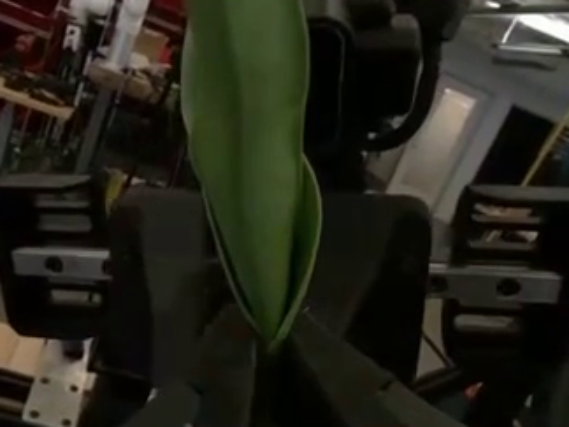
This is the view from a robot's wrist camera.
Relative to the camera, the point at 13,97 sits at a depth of 94.0 inches.
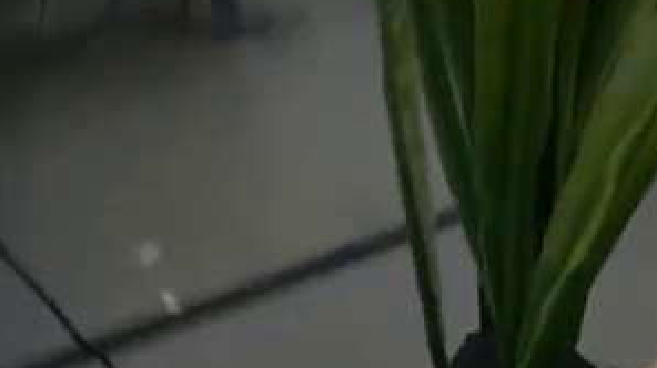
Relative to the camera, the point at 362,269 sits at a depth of 66.6 inches.
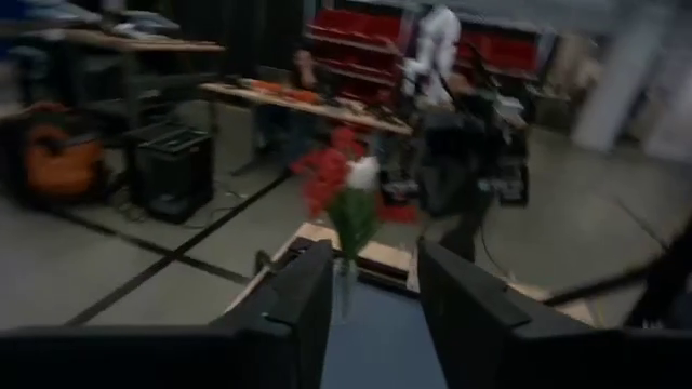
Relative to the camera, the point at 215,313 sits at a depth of 69.9 inches.
